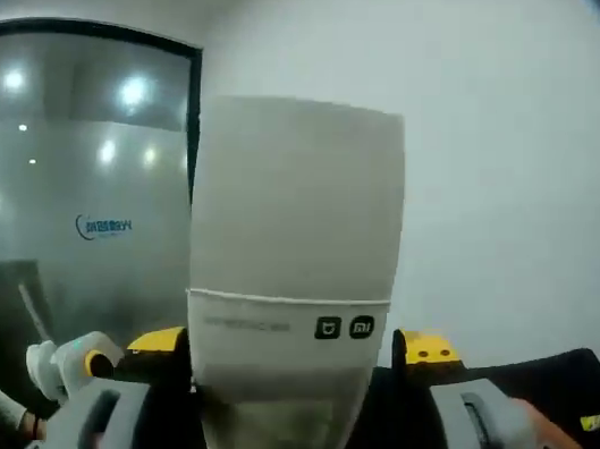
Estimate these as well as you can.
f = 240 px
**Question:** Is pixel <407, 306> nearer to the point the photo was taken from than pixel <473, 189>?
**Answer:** No.

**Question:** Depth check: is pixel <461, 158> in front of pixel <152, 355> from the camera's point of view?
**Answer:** No.

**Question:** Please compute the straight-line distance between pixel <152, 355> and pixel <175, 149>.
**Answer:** 1111 mm.

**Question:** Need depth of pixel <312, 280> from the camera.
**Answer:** 75 mm.

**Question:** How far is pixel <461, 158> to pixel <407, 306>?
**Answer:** 379 mm.

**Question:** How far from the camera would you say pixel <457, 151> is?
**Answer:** 447 mm.

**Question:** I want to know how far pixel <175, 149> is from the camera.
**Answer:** 968 mm.

